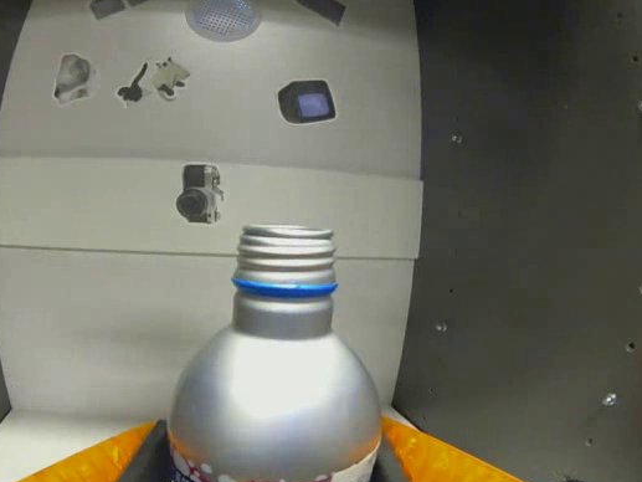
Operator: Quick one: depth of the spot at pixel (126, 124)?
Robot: 24.4 centimeters.
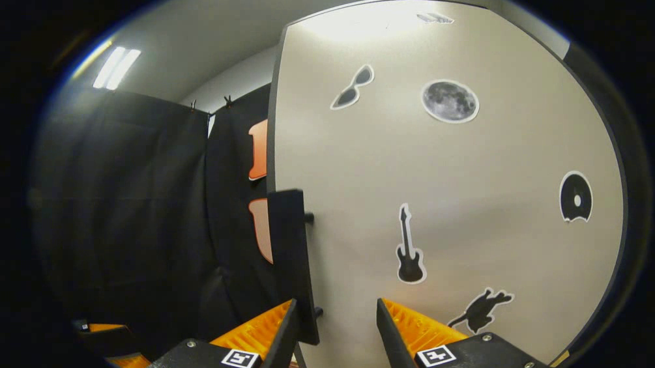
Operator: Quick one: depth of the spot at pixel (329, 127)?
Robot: 17.9 centimeters.
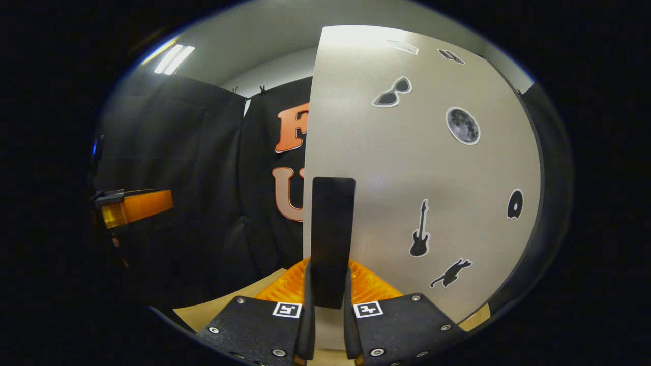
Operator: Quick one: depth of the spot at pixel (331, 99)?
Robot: 17.0 centimeters.
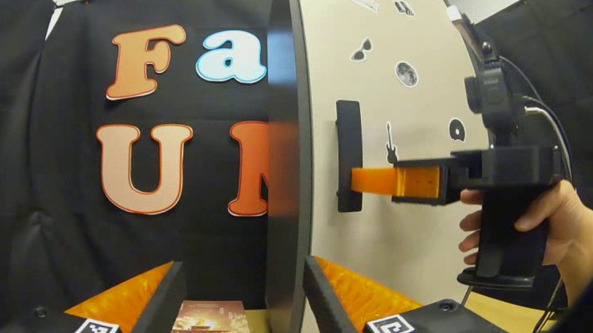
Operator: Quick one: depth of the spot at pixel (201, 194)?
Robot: 68.8 centimeters.
